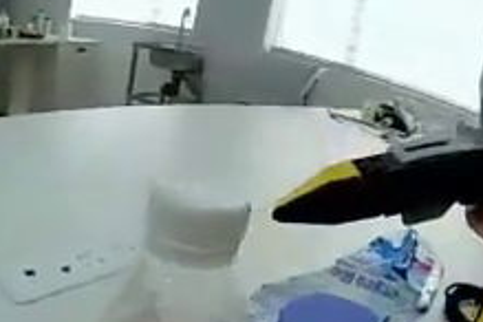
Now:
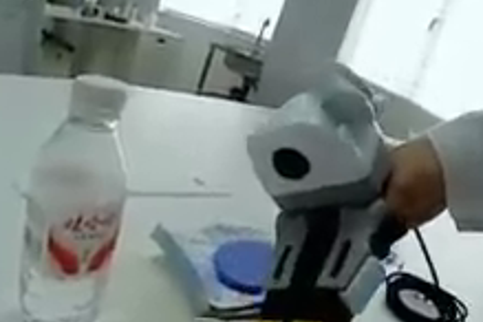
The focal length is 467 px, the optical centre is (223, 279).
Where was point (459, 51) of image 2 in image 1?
[391, 9]
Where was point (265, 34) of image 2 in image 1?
[187, 23]
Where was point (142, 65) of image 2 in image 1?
[65, 78]
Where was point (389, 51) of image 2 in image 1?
[318, 20]
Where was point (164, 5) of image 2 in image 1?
[75, 12]
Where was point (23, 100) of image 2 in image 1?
out of view
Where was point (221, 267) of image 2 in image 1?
out of view
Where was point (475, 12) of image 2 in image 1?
out of view
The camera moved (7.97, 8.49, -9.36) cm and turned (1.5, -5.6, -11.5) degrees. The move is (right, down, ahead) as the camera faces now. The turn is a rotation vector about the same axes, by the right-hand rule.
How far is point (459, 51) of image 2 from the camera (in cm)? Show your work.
Same point in image 1: (391, 9)
Lens distortion: too large to triangulate
Estimated depth: about 219.2 cm
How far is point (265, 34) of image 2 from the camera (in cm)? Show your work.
Same point in image 1: (187, 23)
Lens distortion: too large to triangulate
Estimated depth: about 318.5 cm
